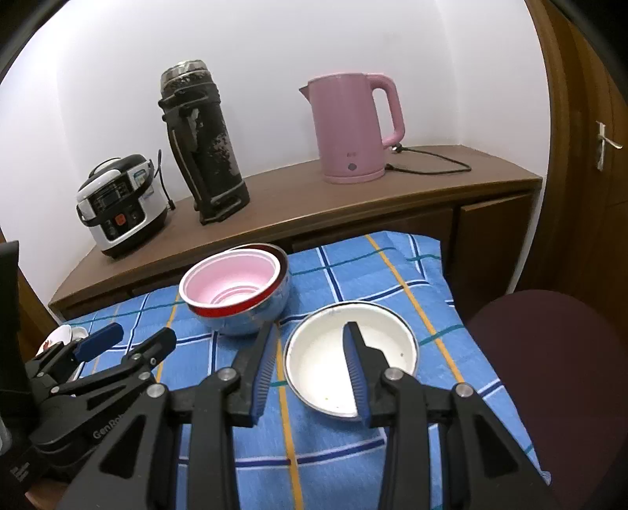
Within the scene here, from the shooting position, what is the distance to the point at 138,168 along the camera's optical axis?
39.9 cm

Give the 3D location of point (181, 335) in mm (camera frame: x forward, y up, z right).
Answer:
(283, -90, -167)

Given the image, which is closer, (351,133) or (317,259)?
(317,259)

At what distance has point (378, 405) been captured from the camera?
0.219 ft

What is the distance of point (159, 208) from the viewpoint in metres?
0.47

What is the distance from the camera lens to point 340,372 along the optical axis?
0.20 m

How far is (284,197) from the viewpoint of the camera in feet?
1.53

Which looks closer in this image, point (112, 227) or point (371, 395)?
point (371, 395)

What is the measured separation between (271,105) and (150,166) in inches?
14.73

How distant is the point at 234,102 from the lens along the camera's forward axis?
1.817 feet

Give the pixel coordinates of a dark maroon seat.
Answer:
(550, 372)

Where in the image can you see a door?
[595, 144]

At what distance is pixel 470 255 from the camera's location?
1.524 ft

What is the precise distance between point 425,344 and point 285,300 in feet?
0.50

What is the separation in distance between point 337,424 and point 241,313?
131 mm

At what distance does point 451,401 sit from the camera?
0.06 meters

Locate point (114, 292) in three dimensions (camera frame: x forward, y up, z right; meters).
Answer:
(0.399, -0.052, -0.418)

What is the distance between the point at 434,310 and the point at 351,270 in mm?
123

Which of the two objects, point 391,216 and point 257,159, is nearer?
point 391,216
